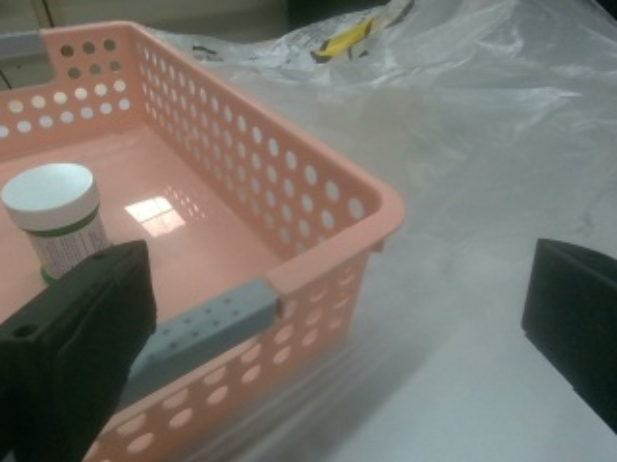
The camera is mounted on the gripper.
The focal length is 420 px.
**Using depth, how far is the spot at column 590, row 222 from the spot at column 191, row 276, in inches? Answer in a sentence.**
That's roughly 10.7 in.

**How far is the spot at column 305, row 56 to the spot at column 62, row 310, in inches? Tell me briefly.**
Estimated: 18.4 in.

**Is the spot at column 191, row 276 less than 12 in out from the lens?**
Yep

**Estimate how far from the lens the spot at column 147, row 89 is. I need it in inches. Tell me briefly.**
Roughly 12.9 in from the viewpoint.

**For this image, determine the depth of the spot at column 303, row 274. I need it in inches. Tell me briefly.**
Somewhere near 5.0 in.

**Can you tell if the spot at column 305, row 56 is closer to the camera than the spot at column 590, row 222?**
Nope

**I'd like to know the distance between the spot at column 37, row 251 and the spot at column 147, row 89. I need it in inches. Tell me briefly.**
Roughly 6.9 in.

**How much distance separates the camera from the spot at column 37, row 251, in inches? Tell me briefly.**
About 8.0 in.

